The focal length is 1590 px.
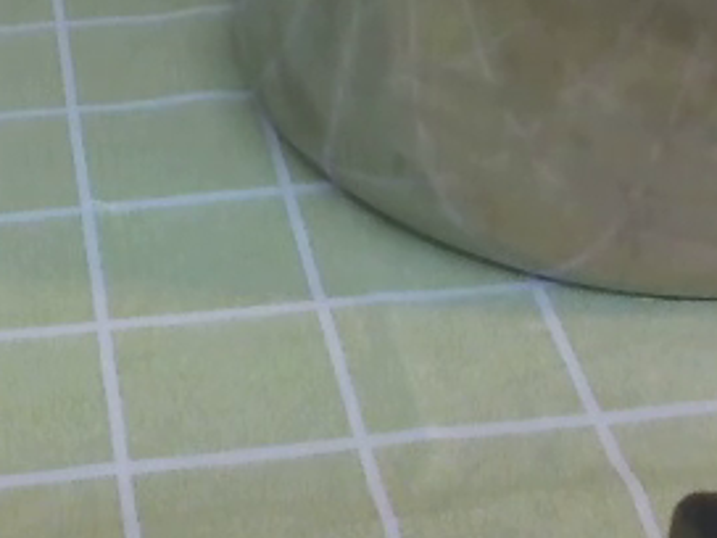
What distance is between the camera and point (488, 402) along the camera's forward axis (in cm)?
35.0

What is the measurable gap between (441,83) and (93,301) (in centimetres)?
9.5

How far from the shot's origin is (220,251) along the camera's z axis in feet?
1.256

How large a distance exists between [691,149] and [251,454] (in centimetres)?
11.2

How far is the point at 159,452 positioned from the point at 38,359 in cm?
3.9

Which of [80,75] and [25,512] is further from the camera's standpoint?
[80,75]

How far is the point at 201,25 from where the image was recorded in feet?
1.504

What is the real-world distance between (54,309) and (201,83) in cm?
9.7

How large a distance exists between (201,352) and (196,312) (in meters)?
0.013

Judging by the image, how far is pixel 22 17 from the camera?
18.05 inches

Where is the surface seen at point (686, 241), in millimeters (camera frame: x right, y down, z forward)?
(71, -6, 362)

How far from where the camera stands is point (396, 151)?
1.221 feet

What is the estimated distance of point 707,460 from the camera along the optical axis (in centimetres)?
34.1

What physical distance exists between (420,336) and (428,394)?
0.018 meters

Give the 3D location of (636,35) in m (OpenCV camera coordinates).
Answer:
(0.055, -0.046, 0.324)

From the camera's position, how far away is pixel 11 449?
333mm

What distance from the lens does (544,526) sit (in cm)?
32.6

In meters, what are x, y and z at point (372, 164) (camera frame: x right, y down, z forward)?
(0.004, -0.025, 0.381)

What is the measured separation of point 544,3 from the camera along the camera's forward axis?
325mm
